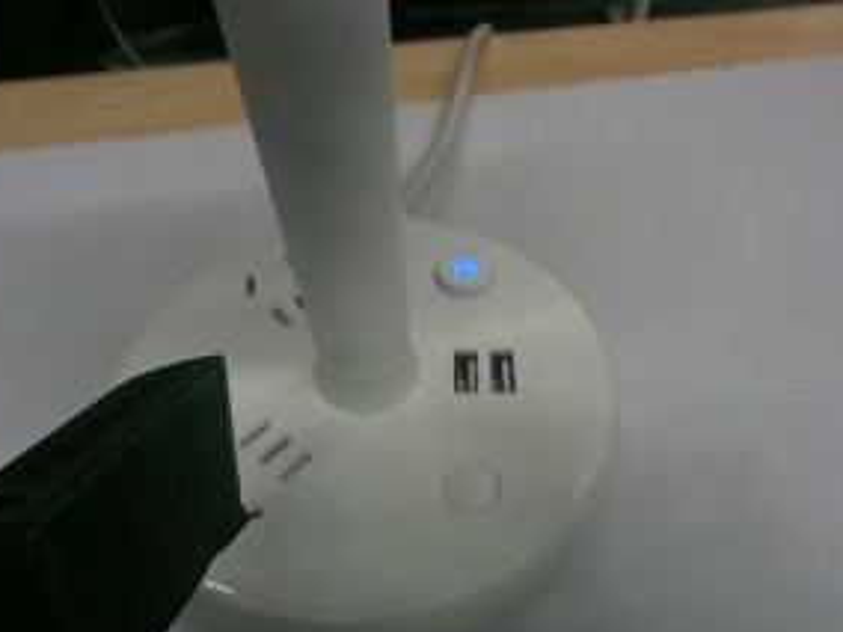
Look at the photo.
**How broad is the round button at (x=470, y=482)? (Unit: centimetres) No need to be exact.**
1

